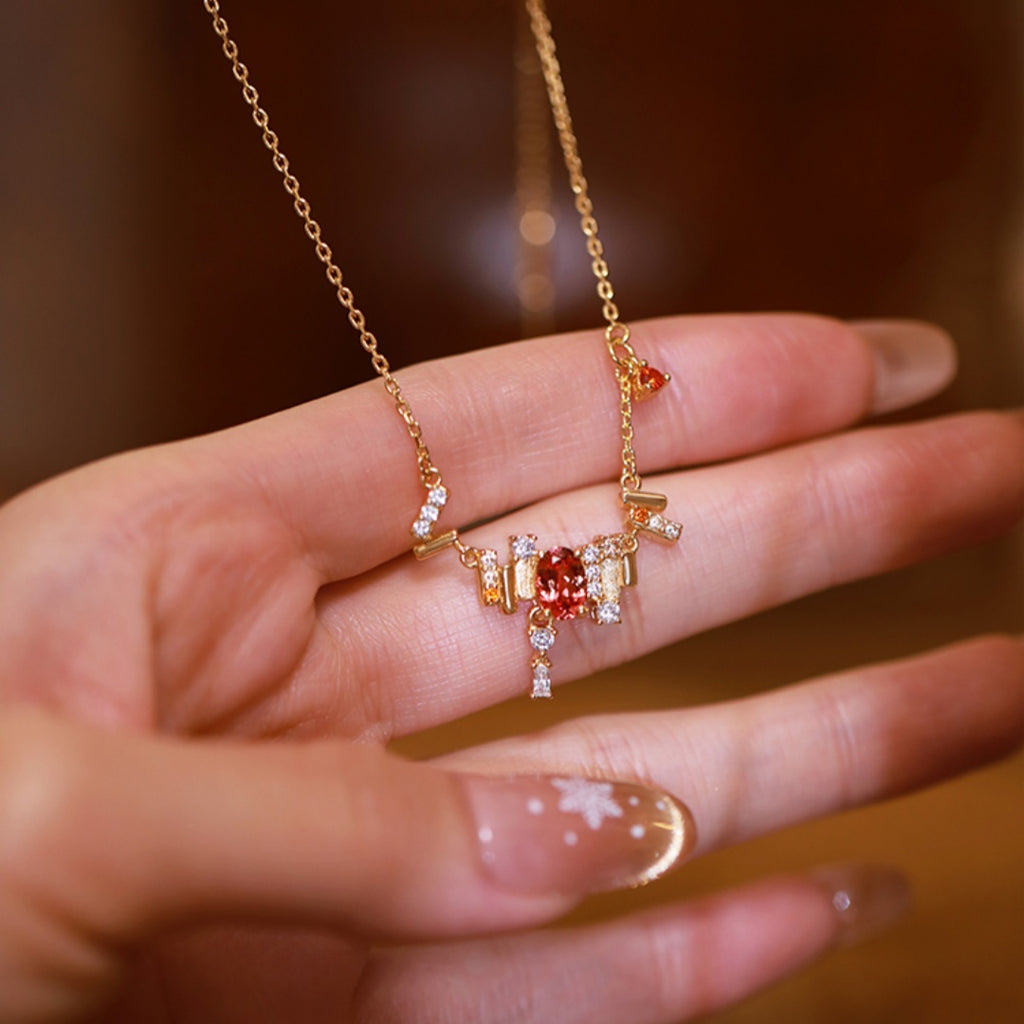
Quick question, how long is the pendant at (555, 572)? approx. 2.8 cm
How far into the scene is the pendant at (555, 572), counting from the camera? approx. 16.3 cm
